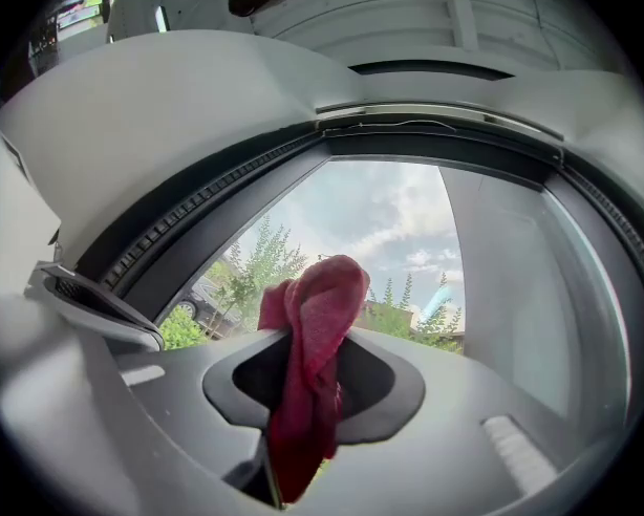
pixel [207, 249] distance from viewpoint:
8 inches
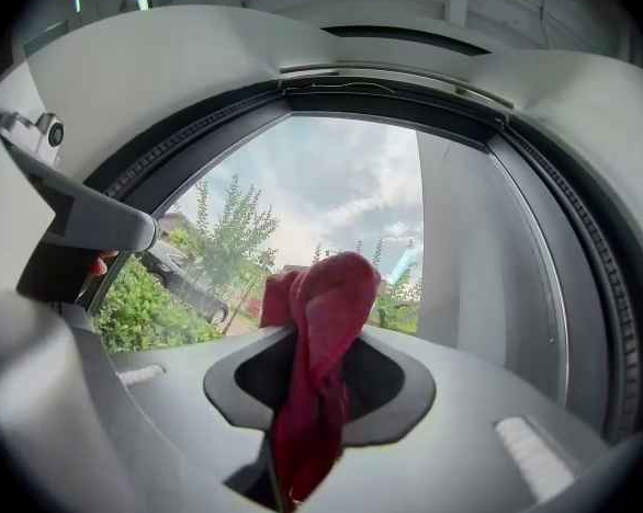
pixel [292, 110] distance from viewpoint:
17 inches
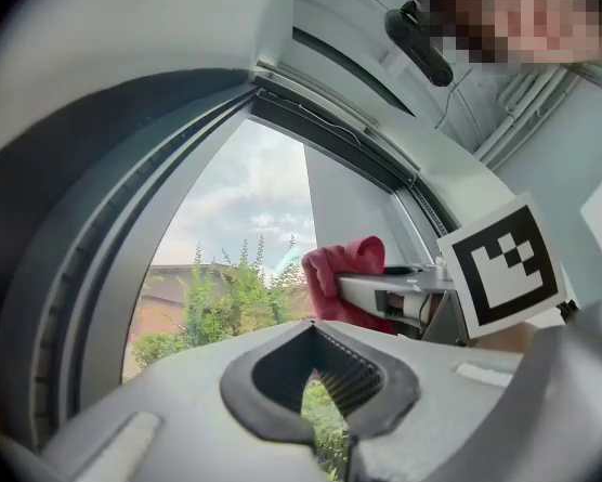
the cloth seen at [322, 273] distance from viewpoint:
6 inches
